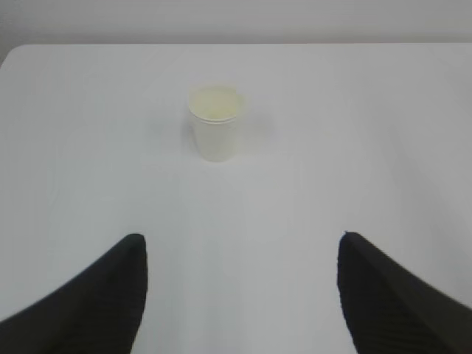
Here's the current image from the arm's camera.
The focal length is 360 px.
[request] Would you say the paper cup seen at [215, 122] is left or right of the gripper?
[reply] From what I can see, left.
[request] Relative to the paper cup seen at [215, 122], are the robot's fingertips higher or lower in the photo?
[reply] In the photo, the robot's fingertips appear lower than the paper cup seen at [215, 122].
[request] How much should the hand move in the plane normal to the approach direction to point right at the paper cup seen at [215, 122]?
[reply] Shift 2.8 centimetres left and 3.4 centimetres down.
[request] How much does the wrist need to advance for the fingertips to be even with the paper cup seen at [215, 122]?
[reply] Approximately 31.7 centimetres.
